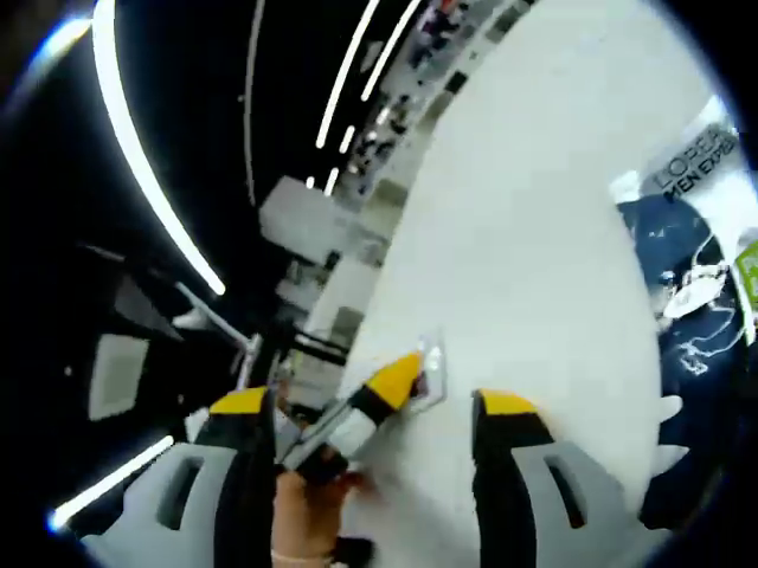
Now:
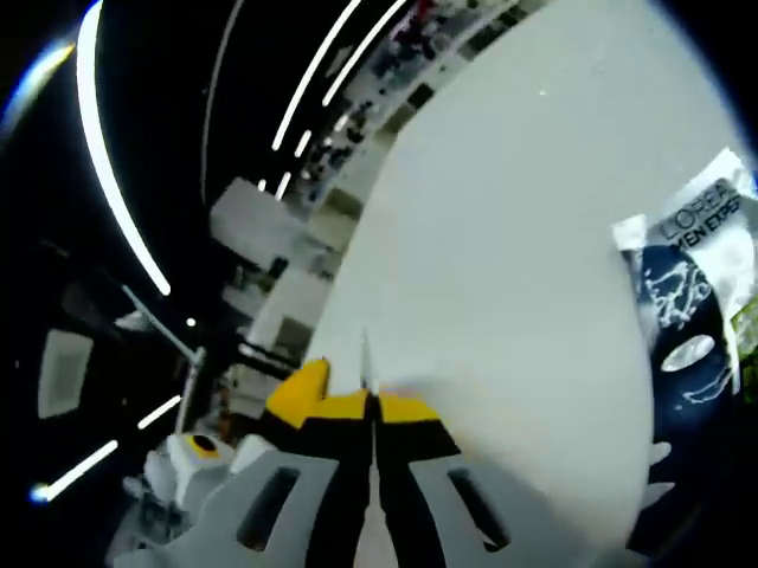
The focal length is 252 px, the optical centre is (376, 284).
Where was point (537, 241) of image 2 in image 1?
[553, 210]
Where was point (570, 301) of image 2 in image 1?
[581, 262]
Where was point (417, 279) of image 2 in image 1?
[453, 257]
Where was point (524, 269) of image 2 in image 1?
[541, 236]
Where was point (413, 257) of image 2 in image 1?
[451, 237]
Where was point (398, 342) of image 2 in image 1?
[436, 315]
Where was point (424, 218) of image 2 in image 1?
[460, 200]
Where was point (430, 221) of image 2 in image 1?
[465, 203]
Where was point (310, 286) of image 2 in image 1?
[366, 276]
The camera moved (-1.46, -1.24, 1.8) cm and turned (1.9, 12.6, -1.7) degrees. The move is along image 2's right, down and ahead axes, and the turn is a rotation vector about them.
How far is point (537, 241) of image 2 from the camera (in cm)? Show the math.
In image 1: (553, 210)
Lens distortion: too large to triangulate
Estimated depth ≈ 12.3 cm
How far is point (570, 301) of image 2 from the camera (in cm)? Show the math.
In image 1: (581, 262)
Lens distortion: too large to triangulate
Estimated depth ≈ 9.1 cm
